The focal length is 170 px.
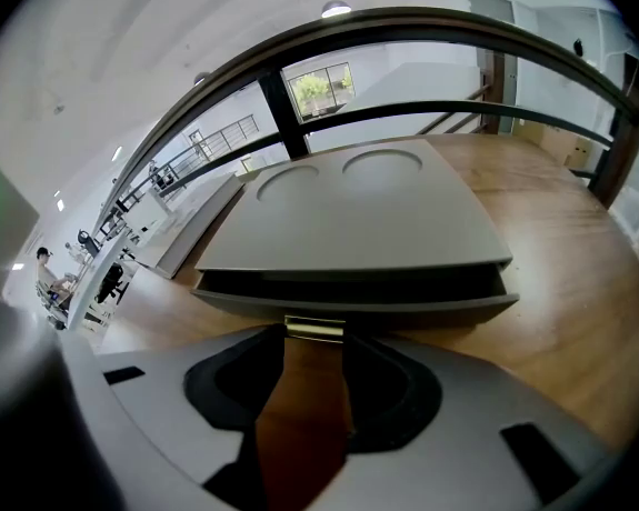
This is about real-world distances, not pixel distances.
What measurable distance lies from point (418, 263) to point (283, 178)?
0.584ft

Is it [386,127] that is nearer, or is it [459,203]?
[459,203]

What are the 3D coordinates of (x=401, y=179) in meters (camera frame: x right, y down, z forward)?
(0.074, -0.067, 0.132)

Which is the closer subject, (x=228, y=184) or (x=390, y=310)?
(x=390, y=310)

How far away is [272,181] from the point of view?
20.1 cm

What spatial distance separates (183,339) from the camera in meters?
0.15

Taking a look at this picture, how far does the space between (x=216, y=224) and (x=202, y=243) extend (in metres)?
0.05

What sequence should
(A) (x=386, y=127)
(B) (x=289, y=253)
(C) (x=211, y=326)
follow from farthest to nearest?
(A) (x=386, y=127) > (C) (x=211, y=326) > (B) (x=289, y=253)

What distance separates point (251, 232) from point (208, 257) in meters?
0.05

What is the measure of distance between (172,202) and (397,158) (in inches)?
219.19

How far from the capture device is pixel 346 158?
0.591 ft

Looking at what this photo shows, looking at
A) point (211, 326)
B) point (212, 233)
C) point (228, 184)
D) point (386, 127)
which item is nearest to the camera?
point (211, 326)

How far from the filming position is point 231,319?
157 mm

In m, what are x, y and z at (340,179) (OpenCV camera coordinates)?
(0.021, -0.075, 0.156)

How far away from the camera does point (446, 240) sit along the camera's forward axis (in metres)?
0.09

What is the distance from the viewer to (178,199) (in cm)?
367.2

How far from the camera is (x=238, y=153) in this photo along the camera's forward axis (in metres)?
0.44

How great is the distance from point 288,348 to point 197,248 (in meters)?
0.25

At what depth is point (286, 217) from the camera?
0.14 meters

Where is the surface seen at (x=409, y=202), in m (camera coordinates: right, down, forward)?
(0.067, -0.038, 0.113)

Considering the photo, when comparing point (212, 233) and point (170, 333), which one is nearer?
point (170, 333)

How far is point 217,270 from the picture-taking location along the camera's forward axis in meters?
0.14

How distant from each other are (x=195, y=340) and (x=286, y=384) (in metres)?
0.12
